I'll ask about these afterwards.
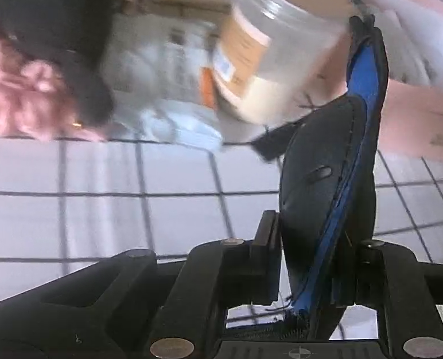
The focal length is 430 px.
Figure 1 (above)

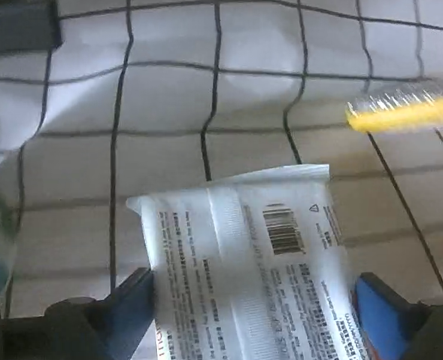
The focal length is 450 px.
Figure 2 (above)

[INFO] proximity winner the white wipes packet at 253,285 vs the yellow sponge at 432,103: white wipes packet
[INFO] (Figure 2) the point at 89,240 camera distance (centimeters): 19.3
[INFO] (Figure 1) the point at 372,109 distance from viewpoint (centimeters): 11.0
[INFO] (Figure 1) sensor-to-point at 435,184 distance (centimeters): 32.8
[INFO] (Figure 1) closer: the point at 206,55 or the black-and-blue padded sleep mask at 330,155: black-and-blue padded sleep mask at 330,155
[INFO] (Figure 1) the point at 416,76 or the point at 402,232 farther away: point at 416,76
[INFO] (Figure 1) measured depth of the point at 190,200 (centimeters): 25.3
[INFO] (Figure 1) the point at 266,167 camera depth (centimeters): 28.6
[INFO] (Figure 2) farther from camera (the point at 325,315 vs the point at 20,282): point at 20,282
